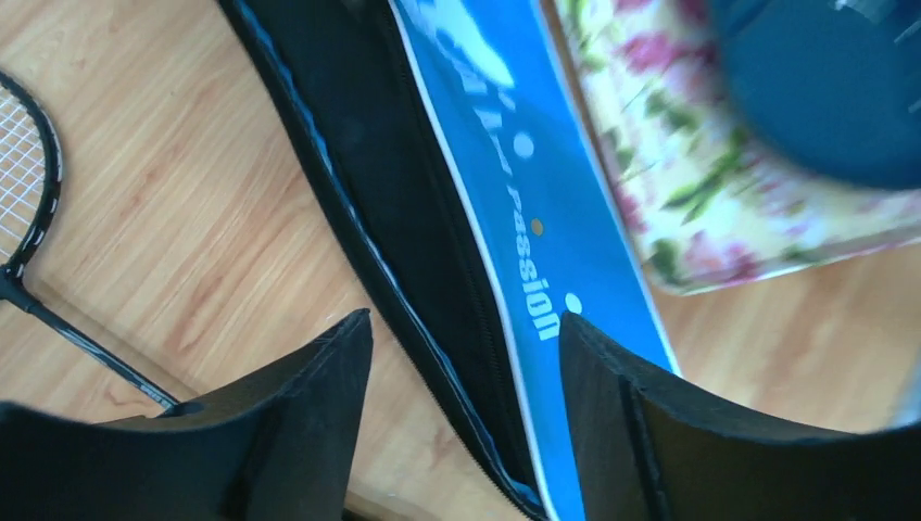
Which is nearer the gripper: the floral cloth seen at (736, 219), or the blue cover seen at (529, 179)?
Go with the blue cover.
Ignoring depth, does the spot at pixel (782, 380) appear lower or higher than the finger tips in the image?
The spot at pixel (782, 380) is lower in the image.
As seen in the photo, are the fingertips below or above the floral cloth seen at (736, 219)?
The fingertips appear below the floral cloth seen at (736, 219) in the photo.
